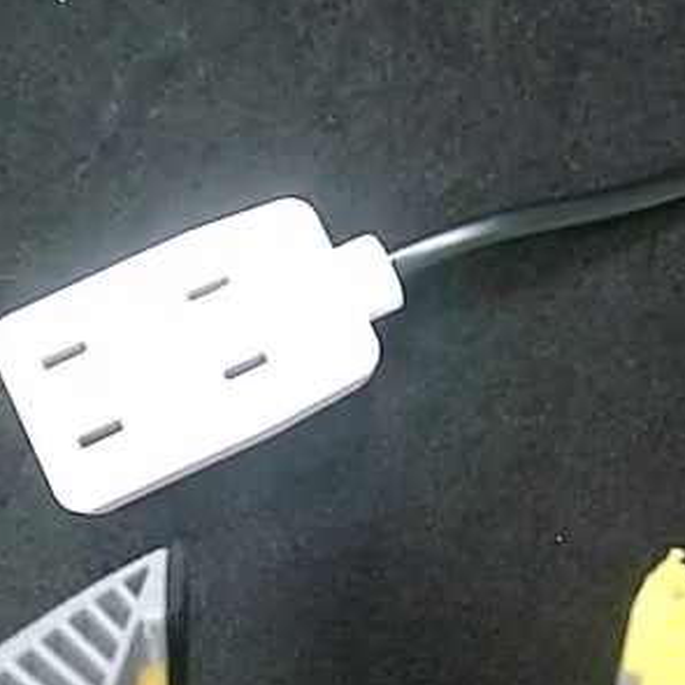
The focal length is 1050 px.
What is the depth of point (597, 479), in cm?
16.0
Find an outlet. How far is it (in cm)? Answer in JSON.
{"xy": [186, 351], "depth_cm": 14.3}
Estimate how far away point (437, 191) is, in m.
0.163
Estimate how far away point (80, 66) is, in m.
0.165
